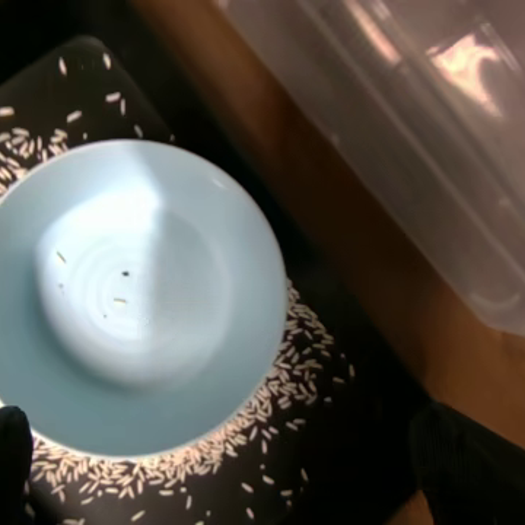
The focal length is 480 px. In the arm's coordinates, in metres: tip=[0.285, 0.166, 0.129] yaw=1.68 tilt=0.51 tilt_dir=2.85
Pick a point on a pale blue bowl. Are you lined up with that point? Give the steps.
Pale blue bowl: at (126, 290)
Where the gripper would land: (160, 336)
Offset right in the image ≈ -0.016 m
Offset up in the image ≈ 0.022 m
Image right, in the arm's axes = (cos(yaw), sin(yaw)) = (cos(1.68), sin(1.68)) = (-0.109, 0.994)
Image up, in the arm's axes = (-sin(yaw), cos(yaw)) = (-0.994, -0.109)
Move = offset right × image right + offset up × image up = -0.016 × (-0.109, 0.994) + 0.022 × (-0.994, -0.109) = (-0.020, -0.018) m
New position = tip + move = (0.285, 0.166) + (-0.020, -0.018) = (0.265, 0.148) m
Distance to move = √((-0.020)² + (-0.018)²) = 0.027 m
Lined up (within 0.02 m)? 0.027 ≥ 0.02, so no
